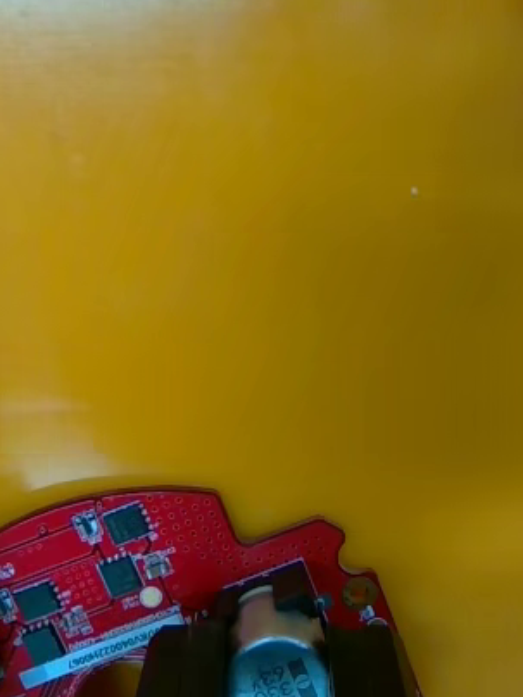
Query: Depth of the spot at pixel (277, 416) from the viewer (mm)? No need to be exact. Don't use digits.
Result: one hundred nine millimetres
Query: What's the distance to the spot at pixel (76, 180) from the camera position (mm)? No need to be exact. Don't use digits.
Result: ninety-seven millimetres
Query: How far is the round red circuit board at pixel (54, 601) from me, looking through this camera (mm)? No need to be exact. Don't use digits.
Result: one hundred twenty millimetres
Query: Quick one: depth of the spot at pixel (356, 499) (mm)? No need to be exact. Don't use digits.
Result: one hundred fourteen millimetres
